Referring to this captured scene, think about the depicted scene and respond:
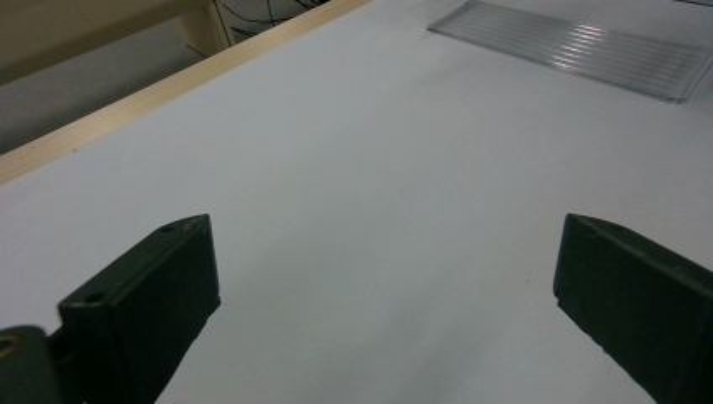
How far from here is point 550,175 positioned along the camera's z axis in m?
0.261

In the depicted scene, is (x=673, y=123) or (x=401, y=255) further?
(x=673, y=123)

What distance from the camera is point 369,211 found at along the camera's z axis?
0.829 ft

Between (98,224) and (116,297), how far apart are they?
250mm

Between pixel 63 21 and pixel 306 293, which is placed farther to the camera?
pixel 63 21

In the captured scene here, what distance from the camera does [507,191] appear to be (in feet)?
0.837

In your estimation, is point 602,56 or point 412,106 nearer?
point 412,106

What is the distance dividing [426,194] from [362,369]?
127 millimetres

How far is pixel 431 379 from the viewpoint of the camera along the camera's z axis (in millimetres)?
176

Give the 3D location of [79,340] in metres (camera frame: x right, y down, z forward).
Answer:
(-0.046, 0.023, 0.061)

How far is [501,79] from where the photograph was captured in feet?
1.154

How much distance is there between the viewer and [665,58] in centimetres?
34.9

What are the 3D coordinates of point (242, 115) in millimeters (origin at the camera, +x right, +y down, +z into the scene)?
(-108, -83, 346)

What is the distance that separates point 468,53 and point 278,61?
0.210m

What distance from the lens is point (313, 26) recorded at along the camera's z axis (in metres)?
0.497

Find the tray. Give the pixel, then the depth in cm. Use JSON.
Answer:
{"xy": [580, 46], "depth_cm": 37.7}

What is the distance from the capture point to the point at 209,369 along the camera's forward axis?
18.7 cm

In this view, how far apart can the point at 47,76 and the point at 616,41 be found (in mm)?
2501
